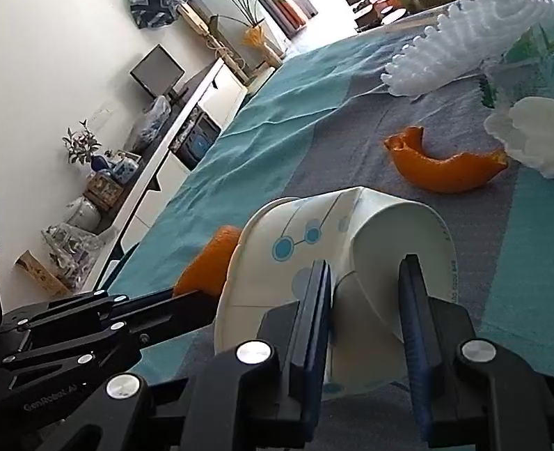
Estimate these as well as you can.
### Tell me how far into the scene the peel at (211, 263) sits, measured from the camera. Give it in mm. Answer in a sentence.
The peel at (211, 263) appears at a camera distance of 204mm.

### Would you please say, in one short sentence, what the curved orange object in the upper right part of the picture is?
It looks like a piece of orange peel.

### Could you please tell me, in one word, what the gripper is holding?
Cup

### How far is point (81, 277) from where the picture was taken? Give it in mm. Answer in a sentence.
The estimated depth of point (81, 277) from the camera is 1845mm.

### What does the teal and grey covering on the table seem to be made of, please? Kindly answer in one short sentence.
It seems to be made of fabric.

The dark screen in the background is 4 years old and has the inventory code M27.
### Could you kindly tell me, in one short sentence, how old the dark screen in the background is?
The screen is 4 years old.

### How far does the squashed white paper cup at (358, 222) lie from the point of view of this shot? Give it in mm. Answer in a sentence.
The camera sees the squashed white paper cup at (358, 222) at a depth of 120mm.

